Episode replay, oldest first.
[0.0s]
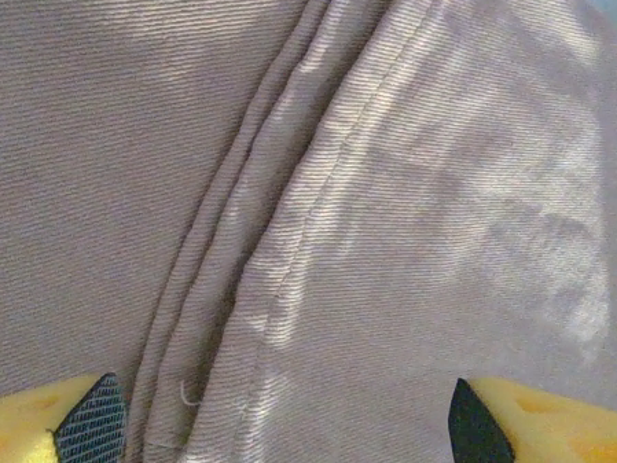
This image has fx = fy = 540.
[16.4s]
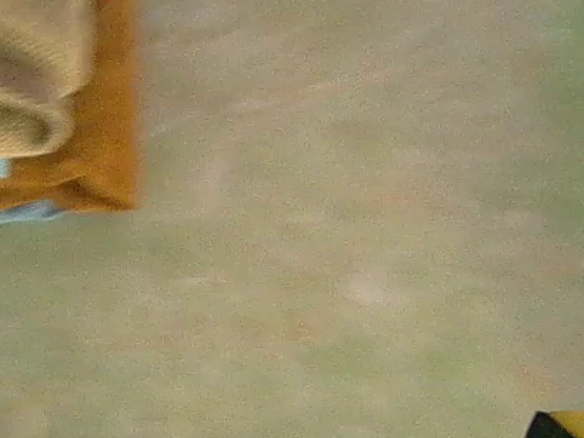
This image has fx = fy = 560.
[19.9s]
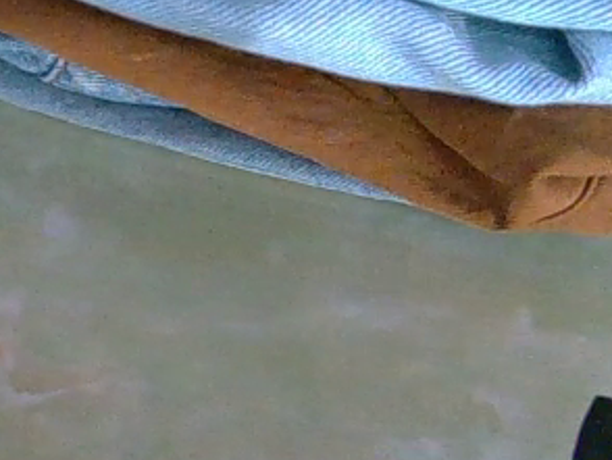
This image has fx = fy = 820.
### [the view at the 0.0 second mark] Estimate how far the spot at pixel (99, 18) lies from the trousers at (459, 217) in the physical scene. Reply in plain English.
roughly 150 millimetres

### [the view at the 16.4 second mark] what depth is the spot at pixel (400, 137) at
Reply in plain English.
Somewhere near 339 millimetres.

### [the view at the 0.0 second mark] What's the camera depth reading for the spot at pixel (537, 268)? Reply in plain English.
250 millimetres or so.

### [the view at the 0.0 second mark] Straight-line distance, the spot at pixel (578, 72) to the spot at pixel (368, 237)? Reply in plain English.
Close to 132 millimetres.

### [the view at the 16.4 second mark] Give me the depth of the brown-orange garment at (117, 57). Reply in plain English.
Its depth is about 235 millimetres.

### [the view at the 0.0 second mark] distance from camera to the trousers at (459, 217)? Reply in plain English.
The trousers at (459, 217) sits about 218 millimetres away.

